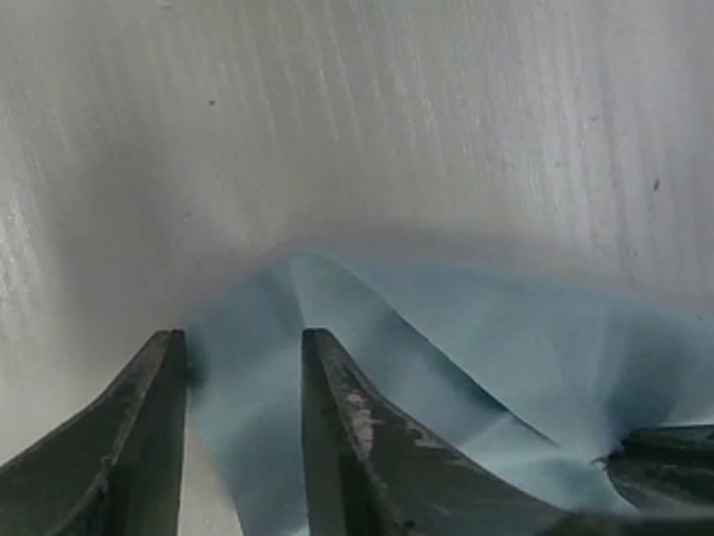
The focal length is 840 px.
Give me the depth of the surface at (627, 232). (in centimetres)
17 centimetres
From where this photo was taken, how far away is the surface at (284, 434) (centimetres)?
16 centimetres
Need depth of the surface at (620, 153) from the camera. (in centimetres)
17 centimetres
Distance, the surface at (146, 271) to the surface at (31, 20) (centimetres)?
5 centimetres
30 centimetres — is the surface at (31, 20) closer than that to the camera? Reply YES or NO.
YES
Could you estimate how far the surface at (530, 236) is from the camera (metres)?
0.17 metres
